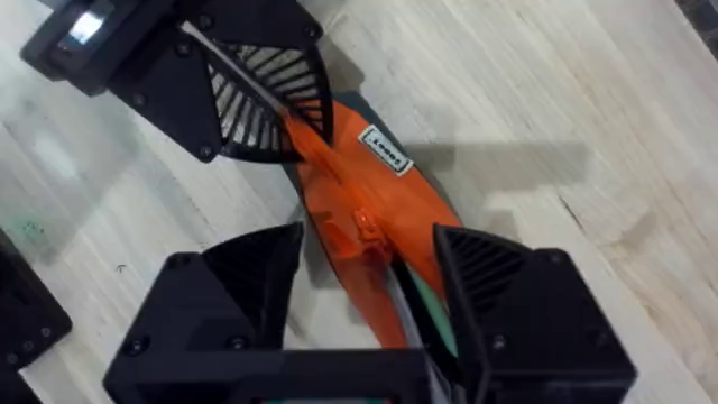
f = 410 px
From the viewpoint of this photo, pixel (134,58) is 7 inches away.
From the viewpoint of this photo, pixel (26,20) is 13 inches away.
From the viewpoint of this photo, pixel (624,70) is 11 inches away.
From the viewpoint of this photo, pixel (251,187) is 13 inches away.
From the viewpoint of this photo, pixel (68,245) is 13 inches away.
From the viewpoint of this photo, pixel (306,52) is 8 inches away.
